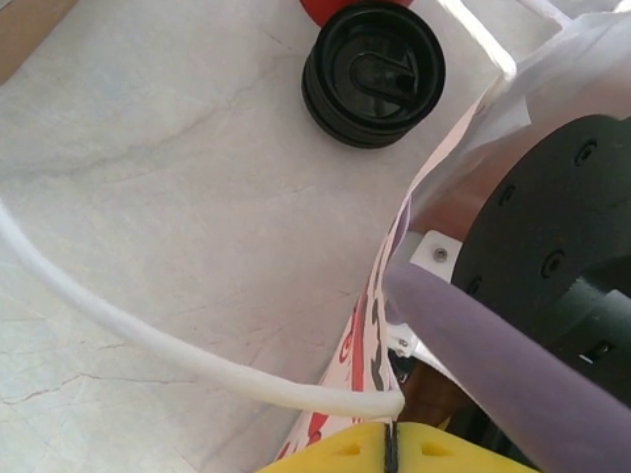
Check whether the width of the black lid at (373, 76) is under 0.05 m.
no
